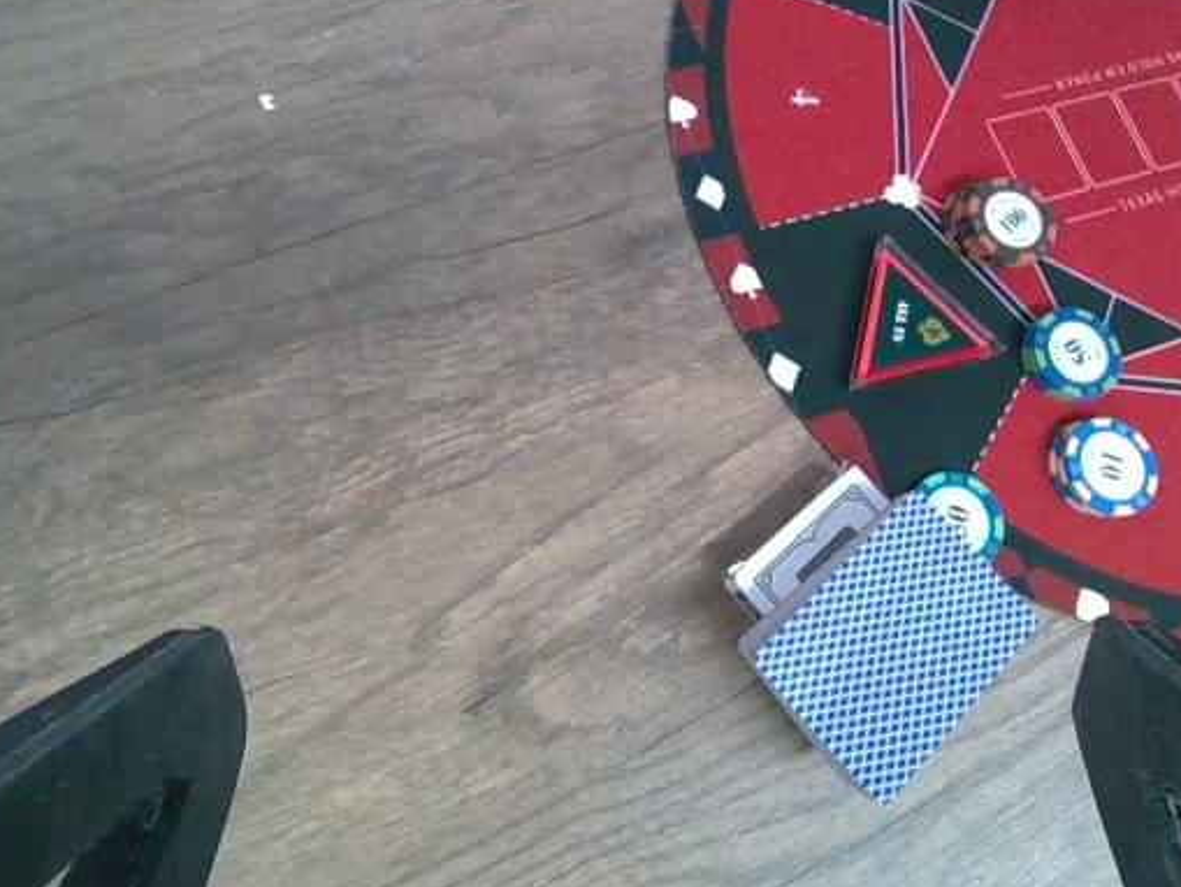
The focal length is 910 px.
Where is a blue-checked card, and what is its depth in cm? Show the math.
Location: (894, 642)
Endpoints: (803, 730), (983, 559)
Size in pixels = √((983 - 803)² + (730 - 559)²) = 248 px
Actual size ≈ 8.6 cm
Depth = focal length · actual size / size in pixels = 910 · 8.6 / 248 = 31.6 cm
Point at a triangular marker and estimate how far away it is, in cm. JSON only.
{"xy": [915, 328], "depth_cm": 38.0}
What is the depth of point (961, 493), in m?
0.360
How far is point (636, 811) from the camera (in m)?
0.311
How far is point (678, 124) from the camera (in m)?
0.400
